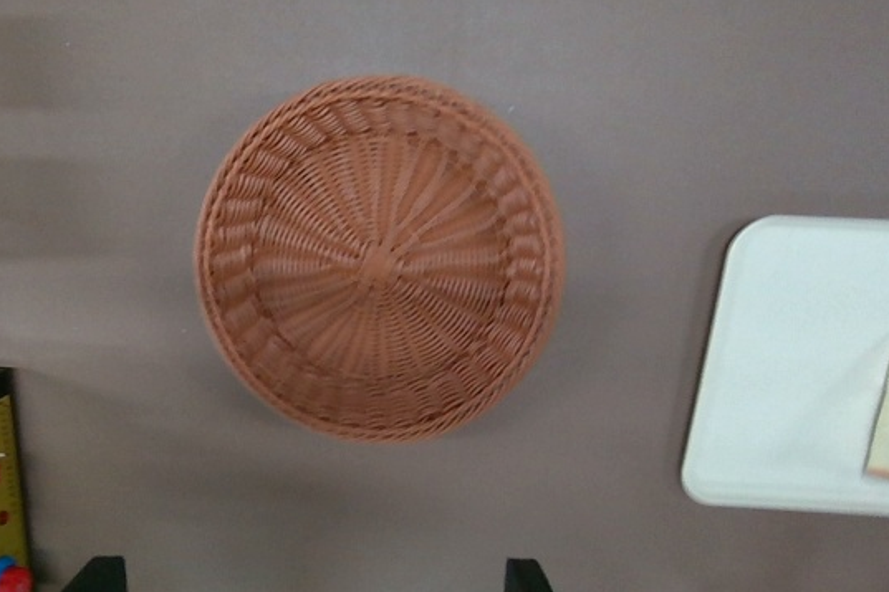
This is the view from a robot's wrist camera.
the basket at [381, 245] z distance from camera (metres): 0.541
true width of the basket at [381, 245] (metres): 0.286
